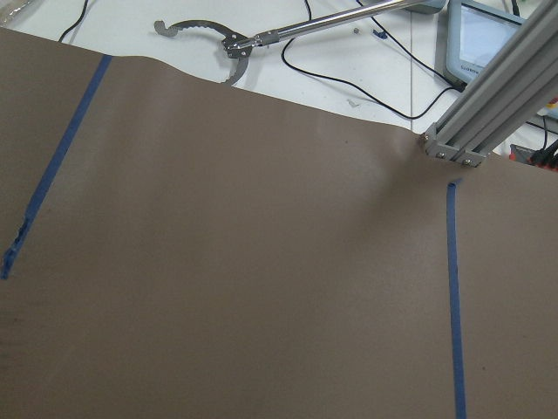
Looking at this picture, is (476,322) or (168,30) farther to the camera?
(168,30)

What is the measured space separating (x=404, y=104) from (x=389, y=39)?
0.469 feet

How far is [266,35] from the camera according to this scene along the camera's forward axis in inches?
23.87

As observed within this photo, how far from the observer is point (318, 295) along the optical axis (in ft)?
1.217

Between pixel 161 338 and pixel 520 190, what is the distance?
424 millimetres

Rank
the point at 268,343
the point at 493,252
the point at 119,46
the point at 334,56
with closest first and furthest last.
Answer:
the point at 268,343 → the point at 493,252 → the point at 119,46 → the point at 334,56

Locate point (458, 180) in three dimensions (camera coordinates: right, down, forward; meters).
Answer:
(0.203, -0.036, 0.462)

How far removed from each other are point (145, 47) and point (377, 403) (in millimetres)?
548

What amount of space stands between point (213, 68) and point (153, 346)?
1.378 feet

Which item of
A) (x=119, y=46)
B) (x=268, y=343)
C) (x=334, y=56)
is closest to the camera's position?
(x=268, y=343)

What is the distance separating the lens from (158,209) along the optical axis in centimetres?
37.6

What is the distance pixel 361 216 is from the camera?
416mm

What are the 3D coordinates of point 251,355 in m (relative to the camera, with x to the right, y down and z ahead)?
(-0.023, 0.119, 0.337)

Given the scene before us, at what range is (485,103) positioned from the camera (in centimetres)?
38.7

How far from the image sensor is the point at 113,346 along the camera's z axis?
319mm

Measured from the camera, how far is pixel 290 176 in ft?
1.382

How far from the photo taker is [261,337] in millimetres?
345

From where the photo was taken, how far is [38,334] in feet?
1.024

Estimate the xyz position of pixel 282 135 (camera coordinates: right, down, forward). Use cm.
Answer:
(0.3, -8.3, 44.2)

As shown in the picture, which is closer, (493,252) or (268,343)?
(268,343)

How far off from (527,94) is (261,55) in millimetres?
388

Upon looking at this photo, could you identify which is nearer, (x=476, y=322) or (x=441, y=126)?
(x=476, y=322)

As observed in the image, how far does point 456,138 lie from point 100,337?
1.299 ft
